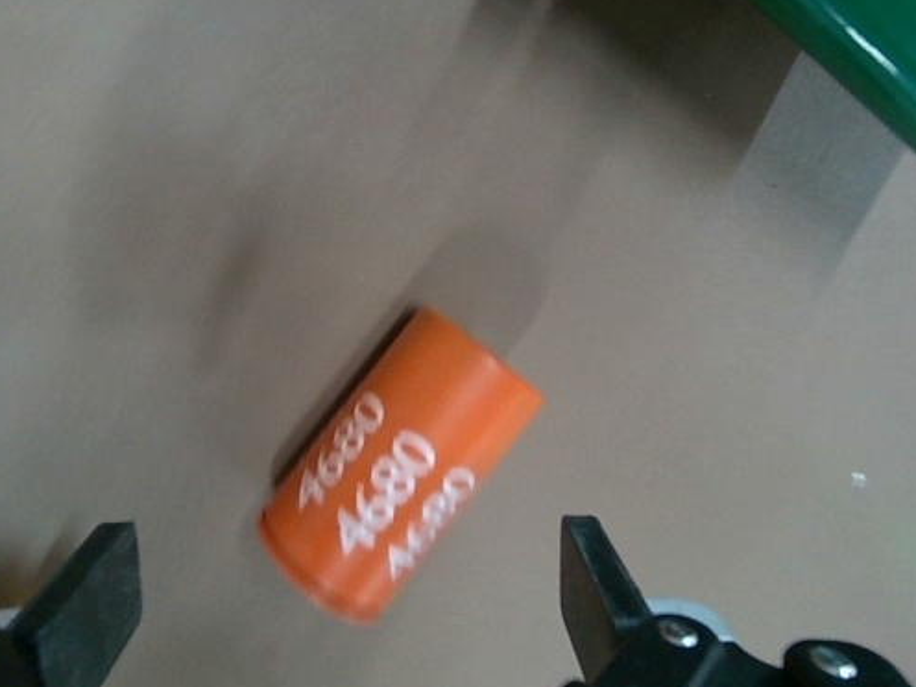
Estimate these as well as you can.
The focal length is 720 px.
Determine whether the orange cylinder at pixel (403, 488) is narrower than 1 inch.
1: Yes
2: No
2
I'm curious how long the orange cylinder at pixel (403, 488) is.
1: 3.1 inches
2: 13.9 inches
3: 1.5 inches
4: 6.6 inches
1
